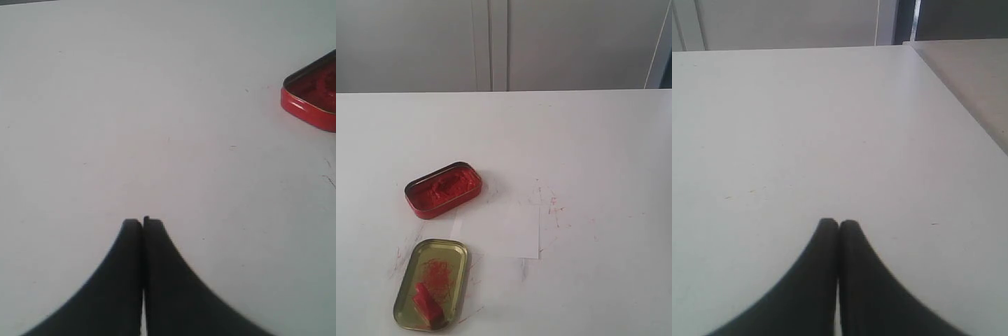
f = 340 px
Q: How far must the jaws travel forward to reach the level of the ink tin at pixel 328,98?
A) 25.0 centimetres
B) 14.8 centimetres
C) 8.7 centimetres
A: A) 25.0 centimetres
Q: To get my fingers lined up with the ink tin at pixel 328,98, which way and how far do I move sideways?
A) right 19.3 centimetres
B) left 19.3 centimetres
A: A) right 19.3 centimetres
